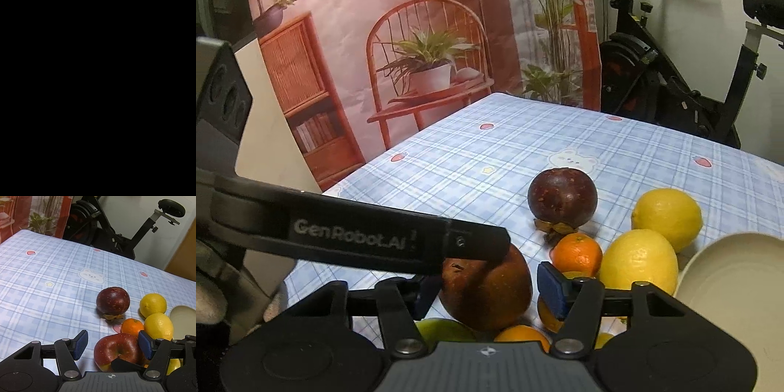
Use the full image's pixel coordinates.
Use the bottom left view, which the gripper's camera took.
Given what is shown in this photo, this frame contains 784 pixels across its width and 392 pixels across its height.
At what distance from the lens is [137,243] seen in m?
0.971

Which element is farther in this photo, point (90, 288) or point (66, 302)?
point (90, 288)

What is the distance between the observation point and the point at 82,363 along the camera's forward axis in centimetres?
17.6

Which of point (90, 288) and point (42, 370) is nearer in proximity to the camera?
point (42, 370)

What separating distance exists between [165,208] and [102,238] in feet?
1.882

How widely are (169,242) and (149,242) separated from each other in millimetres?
193

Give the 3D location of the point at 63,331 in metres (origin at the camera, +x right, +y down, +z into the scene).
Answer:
(-0.054, 0.059, 0.206)

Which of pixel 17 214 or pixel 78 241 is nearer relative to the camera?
pixel 17 214

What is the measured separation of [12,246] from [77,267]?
0.226 m

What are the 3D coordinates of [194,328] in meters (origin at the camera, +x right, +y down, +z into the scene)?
(0.245, 0.087, 0.280)

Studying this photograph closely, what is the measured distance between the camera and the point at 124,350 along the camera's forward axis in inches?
5.29

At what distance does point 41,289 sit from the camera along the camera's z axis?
0.838 feet

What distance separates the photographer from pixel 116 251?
1084mm

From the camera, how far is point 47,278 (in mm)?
284

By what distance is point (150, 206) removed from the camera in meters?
0.984

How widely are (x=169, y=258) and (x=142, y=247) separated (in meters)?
0.279

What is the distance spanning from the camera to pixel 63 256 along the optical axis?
367 millimetres
